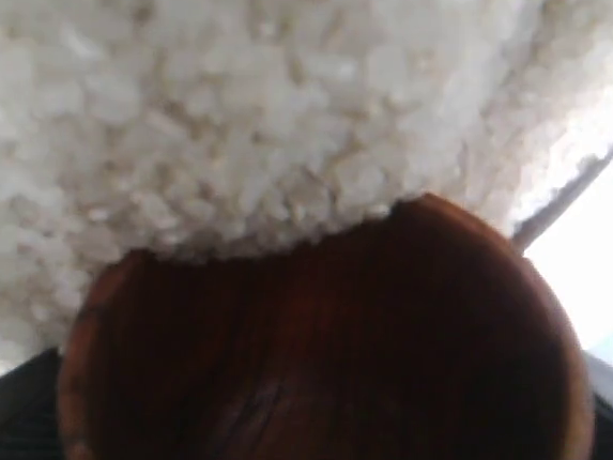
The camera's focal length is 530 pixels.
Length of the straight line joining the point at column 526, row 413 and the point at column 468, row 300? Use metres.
0.02 m
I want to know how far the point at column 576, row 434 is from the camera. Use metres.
0.07 m
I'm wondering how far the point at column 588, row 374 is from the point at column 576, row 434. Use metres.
0.01 m
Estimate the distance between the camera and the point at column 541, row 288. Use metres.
0.08 m
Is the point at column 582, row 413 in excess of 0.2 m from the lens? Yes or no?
No
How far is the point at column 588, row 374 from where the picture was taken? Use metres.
0.08 m
